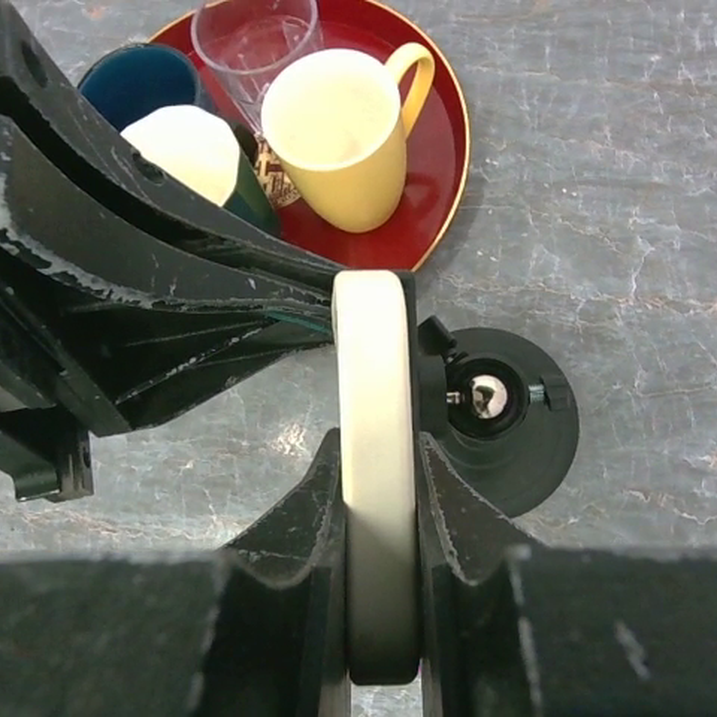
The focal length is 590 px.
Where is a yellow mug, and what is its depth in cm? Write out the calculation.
Location: (335, 118)
Opposite edges: (315, 211), (358, 51)
Size in the image = √((358 − 315)² + (211 − 51)²) = 166 px
True size ≈ 9.8 cm
Depth = focal length × true size ÷ size in the image = 590 × 9.8 ÷ 166 = 34.8 cm
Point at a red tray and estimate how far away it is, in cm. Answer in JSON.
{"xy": [365, 26], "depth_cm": 46.3}
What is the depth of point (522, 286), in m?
0.405
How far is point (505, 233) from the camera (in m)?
0.416
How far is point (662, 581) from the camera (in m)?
0.033
